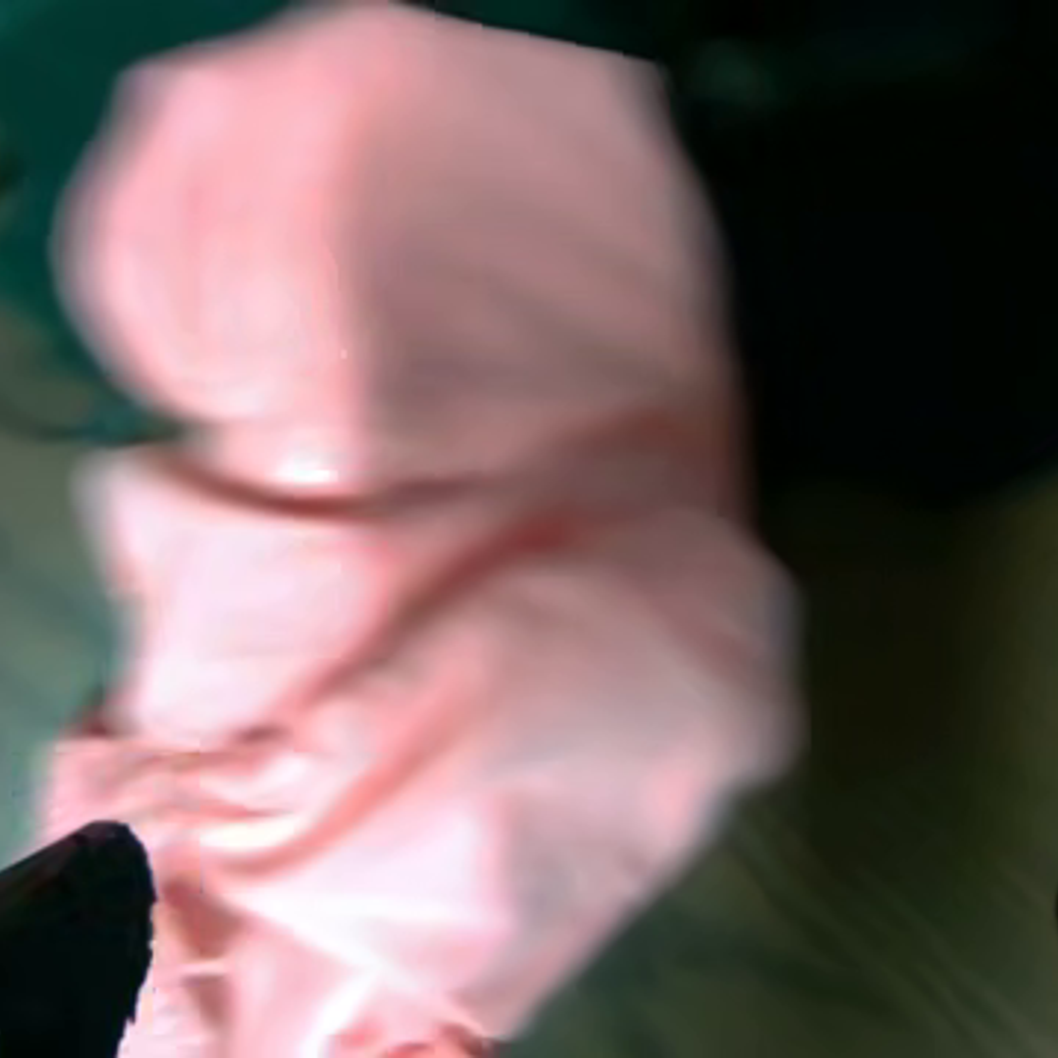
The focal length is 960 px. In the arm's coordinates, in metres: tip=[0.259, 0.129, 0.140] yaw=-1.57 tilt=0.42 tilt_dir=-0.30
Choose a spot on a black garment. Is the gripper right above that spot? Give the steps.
Black garment: pixel (927, 265)
Spot straight below the gripper: (523, 702)
Offset right in the image ≈ 0.105 m
Offset up in the image ≈ 0.093 m
Image right, in the arm's axes = (cos(yaw), sin(yaw)) = (cos(-1.57), sin(-1.57)) = (0.001, -1.000)
Image up, in the arm's axes = (-sin(yaw), cos(yaw)) = (1.000, 0.001)
Move = offset right * image right + offset up * image up = 0.105 * (0.001, -1.000) + 0.093 * (1.000, 0.001) = (0.093, -0.105) m
New position = tip + move = (0.259, 0.129) + (0.093, -0.105) = (0.352, 0.024) m
Length of the move = sqrt(0.093^2 + (-0.105)^2) = 0.140 m
Lined up (within 0.02 m)? 0.140 >= 0.02, so no
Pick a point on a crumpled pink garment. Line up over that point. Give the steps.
Crumpled pink garment: pixel (418, 530)
Spot straight below the gripper: (523, 702)
Offset right in the image ≈ -0.019 m
Offset up in the image ≈ 0.029 m
Image right, in the arm's axes = (cos(yaw), sin(yaw)) = (cos(-1.57), sin(-1.57)) = (0.001, -1.000)
Image up, in the arm's axes = (-sin(yaw), cos(yaw)) = (1.000, 0.001)
Move = offset right * image right + offset up * image up = -0.019 * (0.001, -1.000) + 0.029 * (1.000, 0.001) = (0.029, 0.019) m
New position = tip + move = (0.259, 0.129) + (0.029, 0.019) = (0.288, 0.148) m
Length of the move = sqrt(0.029^2 + 0.019^2) = 0.035 m
Lined up to begin with (within 0.02 m)? 0.035 >= 0.02, so no
